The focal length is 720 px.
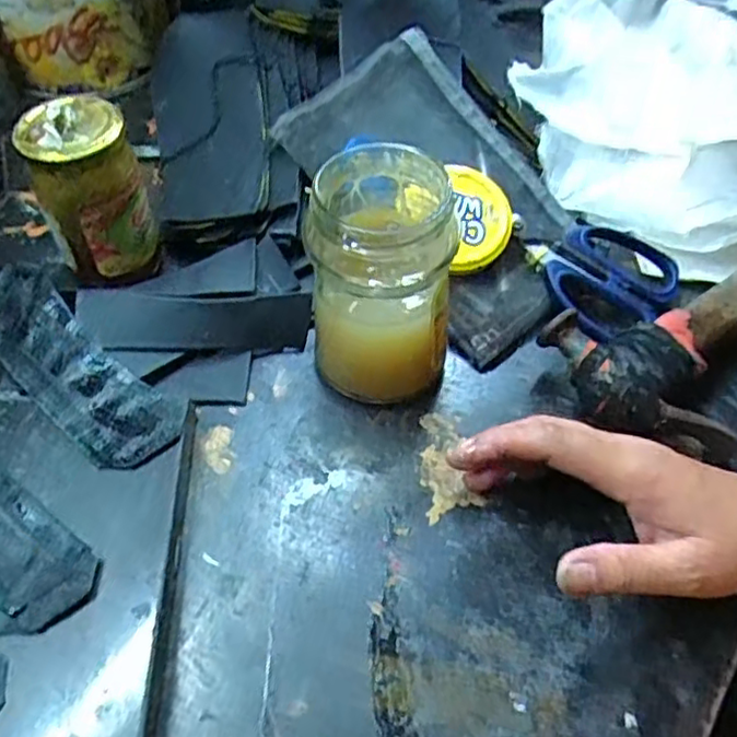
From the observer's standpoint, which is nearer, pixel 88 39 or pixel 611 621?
pixel 611 621

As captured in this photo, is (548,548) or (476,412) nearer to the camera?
(548,548)

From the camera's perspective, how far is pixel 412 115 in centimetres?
49.2

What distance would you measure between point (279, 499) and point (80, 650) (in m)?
0.12

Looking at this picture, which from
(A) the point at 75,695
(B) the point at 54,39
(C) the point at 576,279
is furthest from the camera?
(B) the point at 54,39

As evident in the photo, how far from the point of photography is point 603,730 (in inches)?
12.69

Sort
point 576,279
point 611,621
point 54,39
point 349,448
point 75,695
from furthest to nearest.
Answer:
point 54,39 → point 576,279 → point 349,448 → point 611,621 → point 75,695

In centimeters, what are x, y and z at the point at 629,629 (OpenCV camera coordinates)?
(12.5, 12.5, 34.6)

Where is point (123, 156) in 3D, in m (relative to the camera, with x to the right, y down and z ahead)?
(-0.139, -0.119, 0.409)

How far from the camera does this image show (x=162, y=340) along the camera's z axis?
0.42 m

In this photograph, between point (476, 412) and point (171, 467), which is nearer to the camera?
point (171, 467)

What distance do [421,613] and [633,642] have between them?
101 millimetres

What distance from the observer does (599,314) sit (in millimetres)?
455

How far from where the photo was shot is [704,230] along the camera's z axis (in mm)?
482

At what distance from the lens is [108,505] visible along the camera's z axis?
1.187 feet

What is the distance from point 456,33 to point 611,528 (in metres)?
0.35

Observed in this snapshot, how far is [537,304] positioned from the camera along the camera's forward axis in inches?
17.79

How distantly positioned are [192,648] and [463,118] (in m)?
0.37

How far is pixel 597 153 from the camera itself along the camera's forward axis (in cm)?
52.3

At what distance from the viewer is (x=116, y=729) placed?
0.997 ft

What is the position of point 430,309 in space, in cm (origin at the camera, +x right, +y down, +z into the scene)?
(3.2, -3.0, 37.7)

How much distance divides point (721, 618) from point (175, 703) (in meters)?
0.26

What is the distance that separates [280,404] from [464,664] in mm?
175
